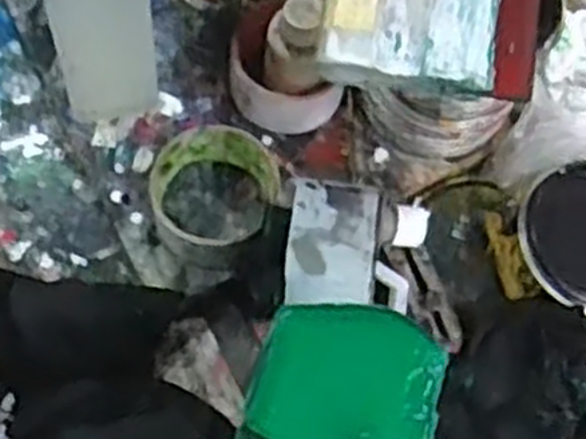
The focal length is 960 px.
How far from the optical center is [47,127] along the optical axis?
27.31 inches

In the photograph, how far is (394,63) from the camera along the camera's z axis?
1.723 feet

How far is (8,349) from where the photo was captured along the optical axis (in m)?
0.61

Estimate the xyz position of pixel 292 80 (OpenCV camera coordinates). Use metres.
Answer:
(-0.001, -0.093, 0.652)

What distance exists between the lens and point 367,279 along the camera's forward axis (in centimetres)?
59.0

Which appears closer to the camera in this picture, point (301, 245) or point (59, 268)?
point (301, 245)

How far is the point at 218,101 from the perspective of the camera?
0.69 metres

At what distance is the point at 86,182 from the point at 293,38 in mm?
180

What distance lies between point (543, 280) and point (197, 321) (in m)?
0.23

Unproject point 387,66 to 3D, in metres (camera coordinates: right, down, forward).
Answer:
(0.050, -0.082, 0.524)

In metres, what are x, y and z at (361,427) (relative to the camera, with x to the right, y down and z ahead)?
(0.032, 0.097, 0.445)

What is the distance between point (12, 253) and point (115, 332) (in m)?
0.11

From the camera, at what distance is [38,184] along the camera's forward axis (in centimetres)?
67.4

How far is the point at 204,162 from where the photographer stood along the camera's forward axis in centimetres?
66.5

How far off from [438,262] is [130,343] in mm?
217

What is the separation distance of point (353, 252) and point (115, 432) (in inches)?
7.29

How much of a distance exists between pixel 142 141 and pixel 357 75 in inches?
8.09

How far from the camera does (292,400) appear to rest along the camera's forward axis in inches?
17.60

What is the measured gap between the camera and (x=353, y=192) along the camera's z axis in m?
0.59
